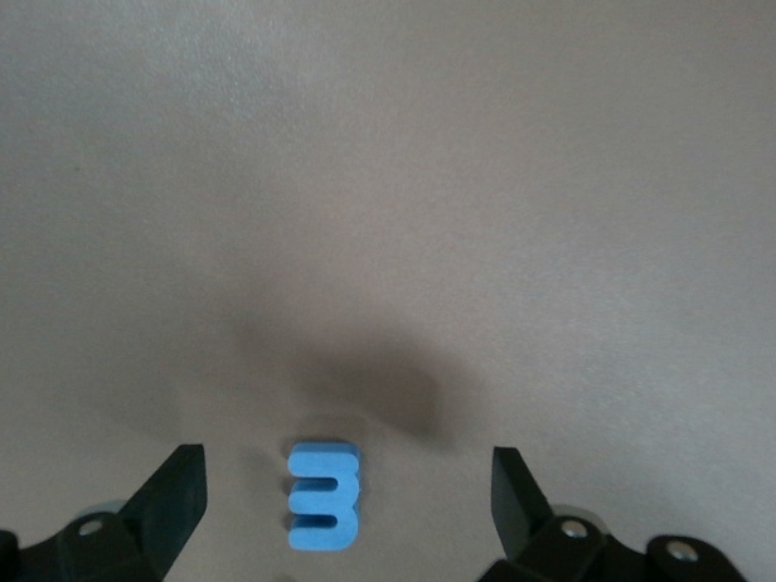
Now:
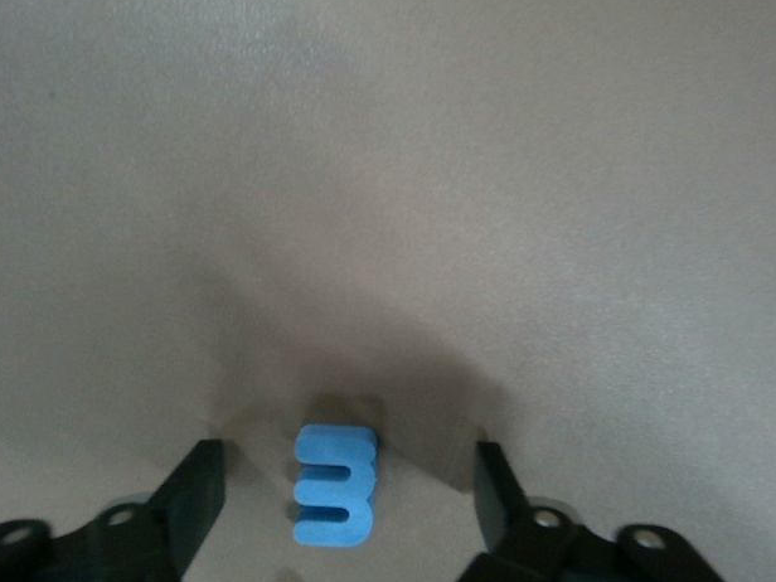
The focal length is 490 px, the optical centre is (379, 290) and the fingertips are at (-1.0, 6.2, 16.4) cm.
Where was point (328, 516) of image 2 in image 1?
[318, 523]
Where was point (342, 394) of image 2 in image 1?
[328, 415]
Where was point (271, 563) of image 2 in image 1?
[270, 570]
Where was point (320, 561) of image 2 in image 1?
[313, 565]
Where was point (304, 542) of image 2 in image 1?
[298, 548]
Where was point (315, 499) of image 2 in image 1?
[307, 508]
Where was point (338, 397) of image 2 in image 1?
[325, 417]
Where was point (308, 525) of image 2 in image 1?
[301, 533]
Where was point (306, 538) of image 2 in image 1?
[300, 544]
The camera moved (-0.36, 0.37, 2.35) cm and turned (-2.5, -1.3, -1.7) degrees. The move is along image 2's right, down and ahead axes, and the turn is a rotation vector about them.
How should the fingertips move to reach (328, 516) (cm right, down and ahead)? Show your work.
In image 1: (318, 523)
Lens distortion: small
With the camera's turn undone = (318, 523) rotated by (2.5, 1.3, 1.7) degrees = (324, 495)
Disparity in y = 495 - 516 = -21 px
Pixels from centre = 495 - 290 = 205 px
Depth = (focal length * move down - pixels from centre * move ahead) / disparity = (490 * 0.37 - 205 * 2.35) / (-21) = (181.3 - 481.75) / (-21) = -300.45 / (-21) = 14.3 cm
Right of the camera = (x - centre x) * depth / focal length = (328 - 379) * 14.3 / 490 = -1.5 cm
Down from the camera = (y - centre y) * depth / focal length = (516 - 290) * 14.3 / 490 = 6.6 cm
Offset = (right, down, depth) - fingertips = (-1.5, 6.6, 14.3) - (-1.0, 6.2, 16.4) = (-0.5, 0.4, -2.1) cm
Between the fingers? yes
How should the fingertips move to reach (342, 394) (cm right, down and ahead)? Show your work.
In image 1: (328, 415)
Lens distortion: small
With the camera's turn undone = (328, 415) rotated by (2.5, 1.3, 1.7) degrees = (336, 391)
Disparity in x = 336 - 342 = -6 px, too small to triangulate
Depth ~ 14.7 cm
Right of the camera = (x - centre x) * depth / focal length = (342 - 379) * 14.7 / 490 = -1.1 cm
Down from the camera = (y - centre y) * depth / focal length = (394 - 290) * 14.7 / 490 = 3.1 cm
Offset = (right, down, depth) - fingertips = (-1.1, 3.1, 14.7) - (-1.0, 6.2, 16.4) = (-0.1, -3.1, -1.7) cm
Between the fingers? no
